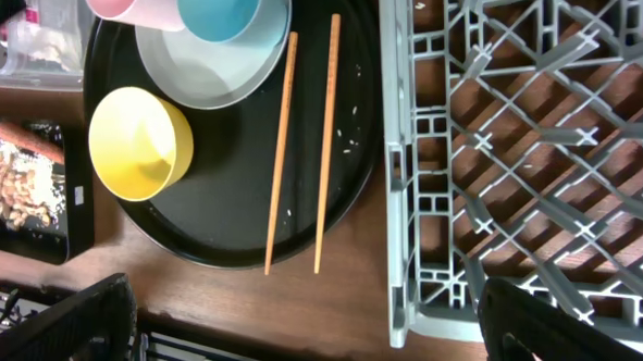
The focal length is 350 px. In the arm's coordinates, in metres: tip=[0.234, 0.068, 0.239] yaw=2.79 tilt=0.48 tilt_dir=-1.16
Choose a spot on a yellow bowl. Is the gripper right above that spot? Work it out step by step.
Yellow bowl: at (141, 137)
Going straight down, the gripper lands at: (394, 181)
Gap right in the image ≈ -0.292 m
Gap up in the image ≈ 0.038 m
Image right, in the arm's axes = (cos(yaw), sin(yaw)) = (cos(2.79), sin(2.79)) = (-0.939, 0.344)
Image up, in the arm's axes = (-sin(yaw), cos(yaw)) = (-0.344, -0.939)
Move = gap right × image right + gap up × image up = -0.292 × (-0.939, 0.344) + 0.038 × (-0.344, -0.939) = (0.261, -0.136) m
Target = tip + move = (0.234, 0.068) + (0.261, -0.136) = (0.495, -0.068) m
Length of the move = √(0.261² + (-0.136)²) = 0.294 m
Lined up (within 0.02 m)? 0.294 ≥ 0.02, so no
